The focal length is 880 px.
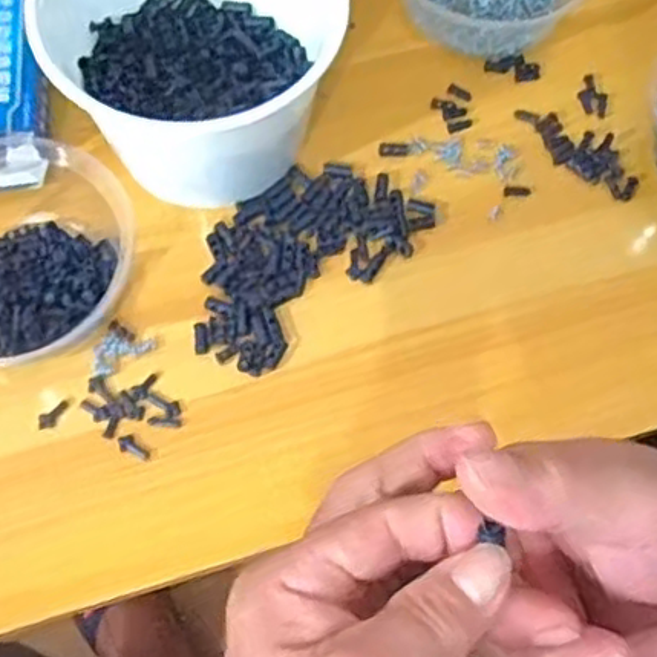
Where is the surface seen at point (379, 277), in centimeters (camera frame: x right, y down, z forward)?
(3.1, -3.0, 53.1)

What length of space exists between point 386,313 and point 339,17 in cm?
16.7

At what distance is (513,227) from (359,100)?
134mm

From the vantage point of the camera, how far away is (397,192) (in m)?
0.550

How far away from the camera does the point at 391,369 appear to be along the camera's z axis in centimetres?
51.2

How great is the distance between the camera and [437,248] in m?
0.539

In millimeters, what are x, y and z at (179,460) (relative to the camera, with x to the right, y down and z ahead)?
(-84, 74, 492)

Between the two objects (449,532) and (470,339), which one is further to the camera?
(470,339)

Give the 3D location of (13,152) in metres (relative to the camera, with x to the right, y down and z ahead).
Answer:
(-0.192, -0.107, 0.541)

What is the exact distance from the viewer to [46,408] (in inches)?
19.62

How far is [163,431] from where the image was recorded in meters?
0.496

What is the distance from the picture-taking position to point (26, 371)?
0.502m

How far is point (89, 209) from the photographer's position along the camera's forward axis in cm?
54.3

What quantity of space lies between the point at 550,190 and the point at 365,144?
0.399ft

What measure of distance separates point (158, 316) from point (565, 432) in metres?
0.246

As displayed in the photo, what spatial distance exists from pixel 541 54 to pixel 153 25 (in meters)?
0.253

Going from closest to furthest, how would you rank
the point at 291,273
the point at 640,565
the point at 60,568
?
the point at 640,565 < the point at 60,568 < the point at 291,273

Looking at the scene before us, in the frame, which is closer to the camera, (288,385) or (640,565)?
(640,565)

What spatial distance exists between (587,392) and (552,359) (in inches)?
1.10

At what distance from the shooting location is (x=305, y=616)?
0.239 meters

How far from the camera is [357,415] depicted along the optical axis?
500mm

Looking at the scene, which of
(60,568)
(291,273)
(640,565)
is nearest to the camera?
(640,565)

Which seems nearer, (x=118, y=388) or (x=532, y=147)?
(x=118, y=388)
